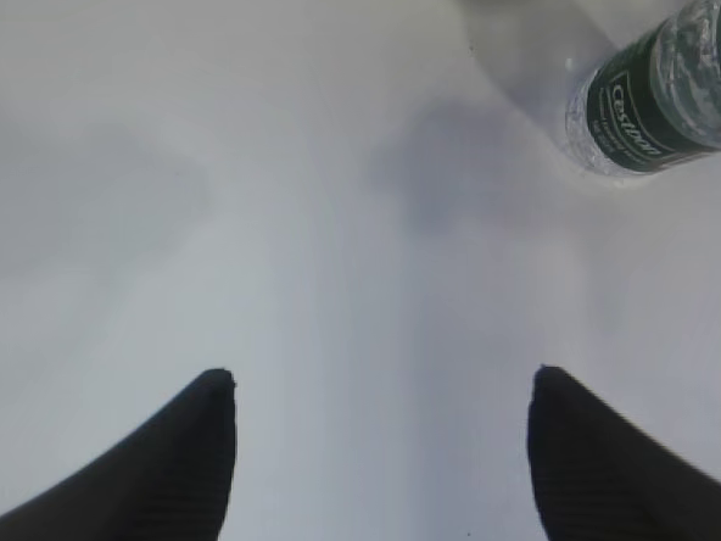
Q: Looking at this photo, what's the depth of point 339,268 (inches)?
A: approximately 11.3 inches
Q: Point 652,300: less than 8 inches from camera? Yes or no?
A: no
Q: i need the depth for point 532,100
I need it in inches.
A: approximately 11.7 inches
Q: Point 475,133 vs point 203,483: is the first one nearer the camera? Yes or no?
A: no
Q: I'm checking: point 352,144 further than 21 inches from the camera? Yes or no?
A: no
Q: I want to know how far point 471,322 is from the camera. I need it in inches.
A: approximately 11.5 inches
